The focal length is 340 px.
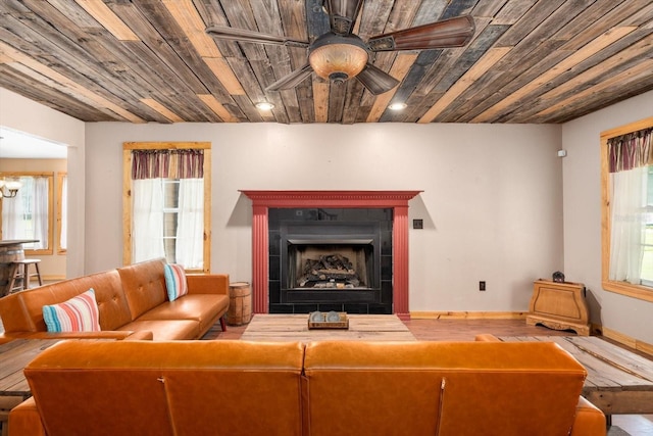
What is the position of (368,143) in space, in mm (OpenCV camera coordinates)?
(540, -949, 4375)

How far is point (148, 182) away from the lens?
4375 millimetres

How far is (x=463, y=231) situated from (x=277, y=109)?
9.00ft

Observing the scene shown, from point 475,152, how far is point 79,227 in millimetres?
5038

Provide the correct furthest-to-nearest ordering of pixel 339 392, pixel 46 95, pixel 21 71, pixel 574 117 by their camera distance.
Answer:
pixel 574 117 → pixel 46 95 → pixel 21 71 → pixel 339 392

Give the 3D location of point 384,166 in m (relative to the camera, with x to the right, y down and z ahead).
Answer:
(0.74, -0.65, 4.38)

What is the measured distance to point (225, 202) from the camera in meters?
4.34

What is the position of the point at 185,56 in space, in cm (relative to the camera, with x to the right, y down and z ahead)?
(-103, -118, 250)

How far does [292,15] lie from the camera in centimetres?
199

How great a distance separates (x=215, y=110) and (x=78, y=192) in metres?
2.05

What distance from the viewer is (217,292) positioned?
377cm

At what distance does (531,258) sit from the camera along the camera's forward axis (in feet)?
14.4

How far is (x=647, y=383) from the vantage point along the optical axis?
4.57ft

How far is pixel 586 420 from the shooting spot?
1.14 meters

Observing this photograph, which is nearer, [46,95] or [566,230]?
[46,95]

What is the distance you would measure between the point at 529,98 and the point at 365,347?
338cm

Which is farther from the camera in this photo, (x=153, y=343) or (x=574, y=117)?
(x=574, y=117)

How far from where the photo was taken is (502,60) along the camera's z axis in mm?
2586

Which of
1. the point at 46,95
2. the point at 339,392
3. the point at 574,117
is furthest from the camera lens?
the point at 574,117

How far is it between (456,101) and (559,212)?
215 centimetres

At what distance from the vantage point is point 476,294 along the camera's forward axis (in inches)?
172

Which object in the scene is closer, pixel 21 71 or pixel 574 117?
pixel 21 71

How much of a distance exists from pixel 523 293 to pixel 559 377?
149 inches
